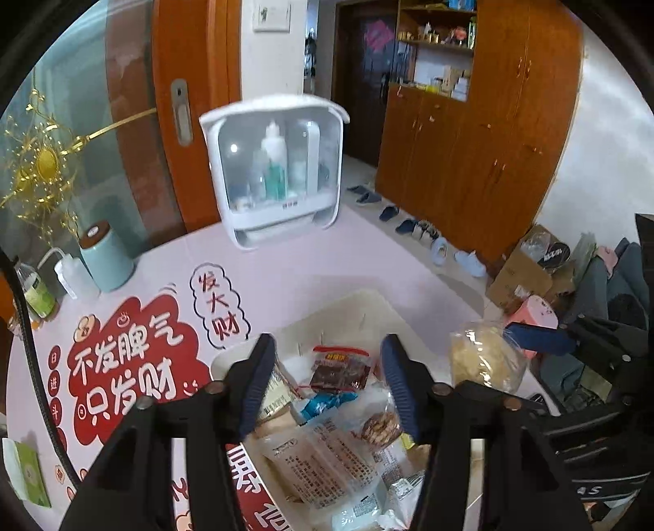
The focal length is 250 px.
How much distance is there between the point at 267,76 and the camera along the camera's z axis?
0.42m

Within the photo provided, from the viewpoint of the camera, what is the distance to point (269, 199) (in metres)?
0.46

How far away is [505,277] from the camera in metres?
1.27

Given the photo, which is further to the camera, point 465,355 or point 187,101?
point 187,101

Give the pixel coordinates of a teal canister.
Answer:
(104,262)

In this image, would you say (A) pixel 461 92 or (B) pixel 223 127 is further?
(A) pixel 461 92

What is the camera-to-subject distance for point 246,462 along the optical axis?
0.25 meters

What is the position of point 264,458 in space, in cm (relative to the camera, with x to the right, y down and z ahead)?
(-6.9, 20.5, 22.5)

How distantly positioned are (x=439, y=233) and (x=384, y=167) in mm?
763

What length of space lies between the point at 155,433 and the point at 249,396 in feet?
0.12

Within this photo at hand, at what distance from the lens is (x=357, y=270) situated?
502 mm

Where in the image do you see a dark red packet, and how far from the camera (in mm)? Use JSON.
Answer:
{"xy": [341, 370], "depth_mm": 317}

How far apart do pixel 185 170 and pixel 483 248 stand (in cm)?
178.0

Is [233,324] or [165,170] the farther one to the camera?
[165,170]

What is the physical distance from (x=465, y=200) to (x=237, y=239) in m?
1.61

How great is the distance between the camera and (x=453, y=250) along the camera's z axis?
1.72 m

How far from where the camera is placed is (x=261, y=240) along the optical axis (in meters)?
0.52

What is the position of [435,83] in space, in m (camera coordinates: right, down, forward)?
(0.816, -1.440, 1.322)

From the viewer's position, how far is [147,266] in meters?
0.48
